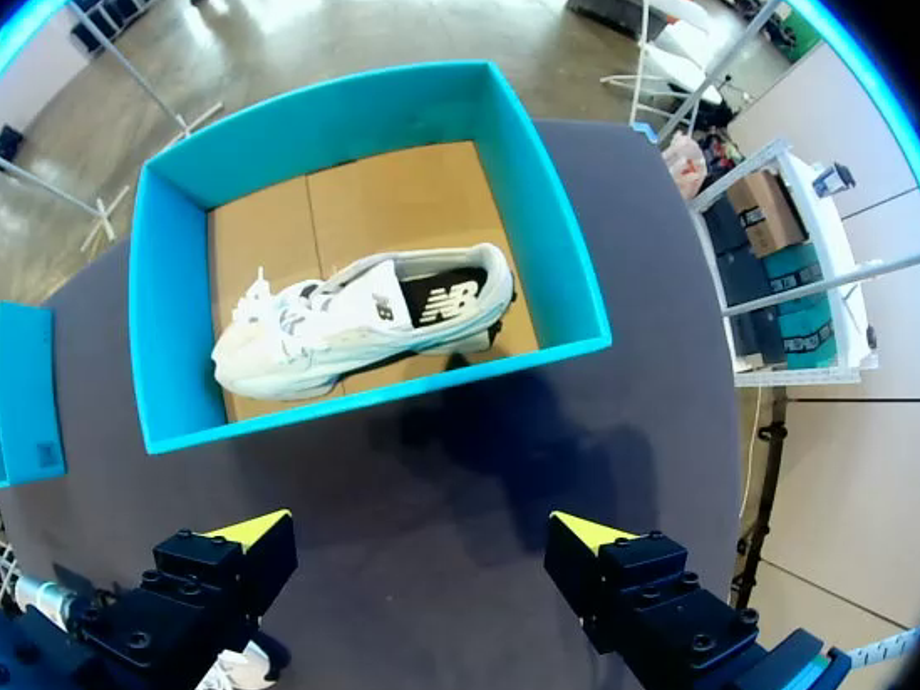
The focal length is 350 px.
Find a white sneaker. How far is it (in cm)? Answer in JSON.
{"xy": [392, 305], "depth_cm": 25.2}
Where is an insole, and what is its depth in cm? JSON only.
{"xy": [438, 297], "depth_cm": 31.7}
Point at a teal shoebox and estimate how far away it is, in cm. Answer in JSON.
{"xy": [319, 128], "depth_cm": 28.4}
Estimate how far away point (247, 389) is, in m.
0.30
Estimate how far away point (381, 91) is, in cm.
25.1
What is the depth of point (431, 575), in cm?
36.2
